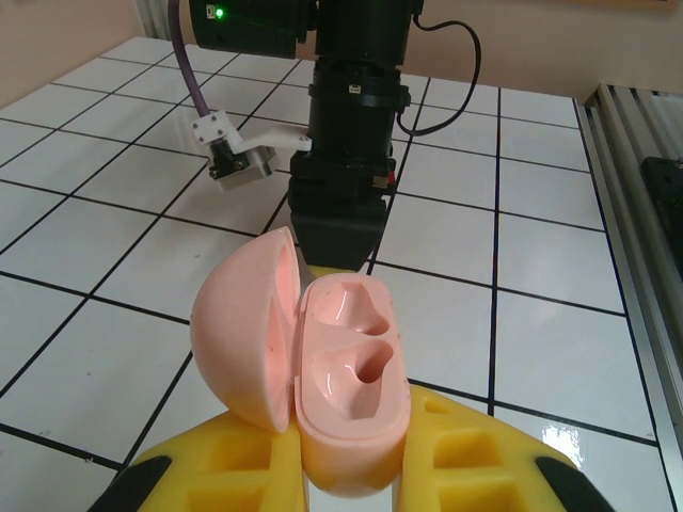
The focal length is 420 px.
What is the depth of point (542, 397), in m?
0.272
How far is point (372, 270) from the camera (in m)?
0.347
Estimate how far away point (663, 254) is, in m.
0.370
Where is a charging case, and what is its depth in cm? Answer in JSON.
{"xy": [321, 360], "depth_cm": 8.0}
